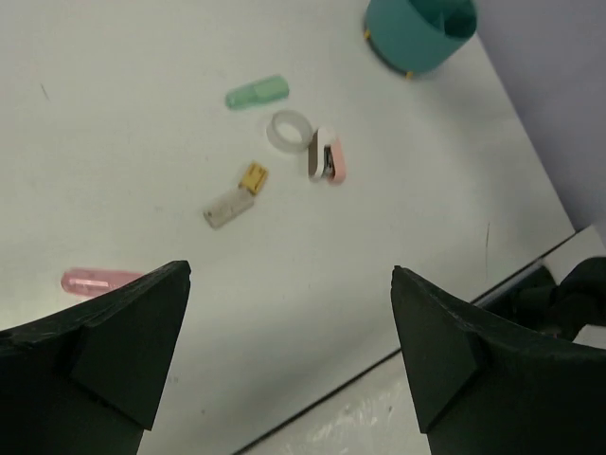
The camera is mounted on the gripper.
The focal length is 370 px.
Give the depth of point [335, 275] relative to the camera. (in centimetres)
42.9 centimetres
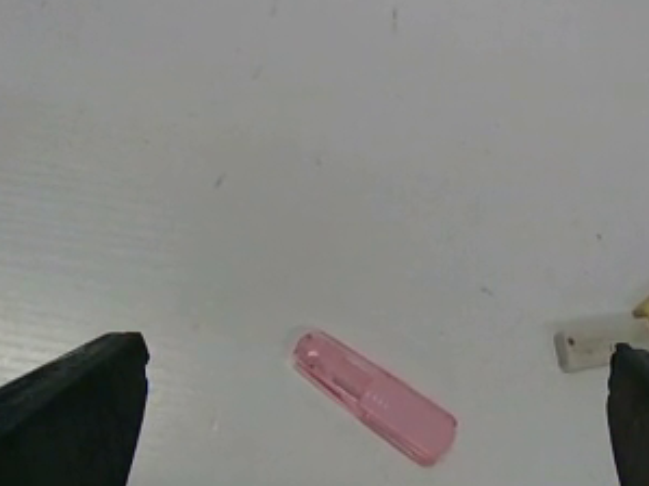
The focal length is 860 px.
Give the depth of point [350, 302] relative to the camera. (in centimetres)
40.9 centimetres
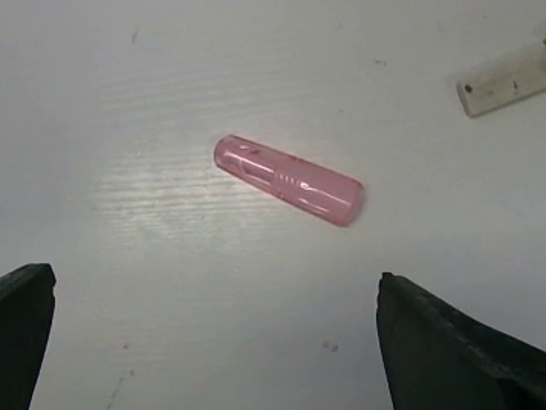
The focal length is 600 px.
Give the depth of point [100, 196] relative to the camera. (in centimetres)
34.8 centimetres
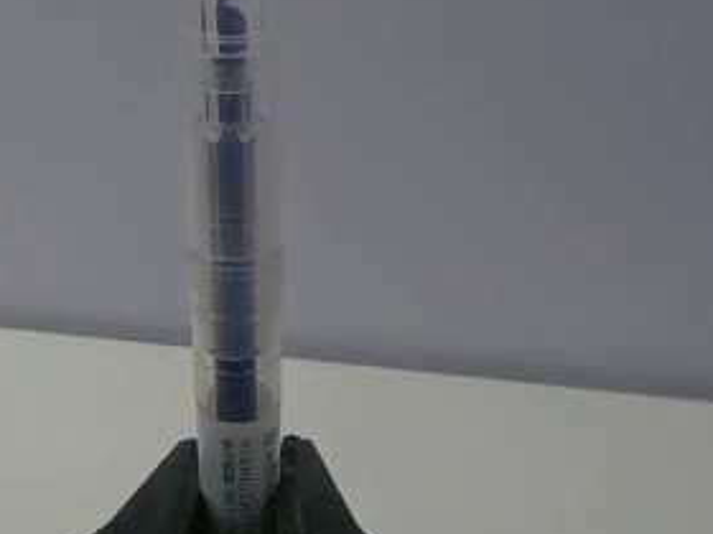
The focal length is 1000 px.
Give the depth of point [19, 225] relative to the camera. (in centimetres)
54.0 centimetres
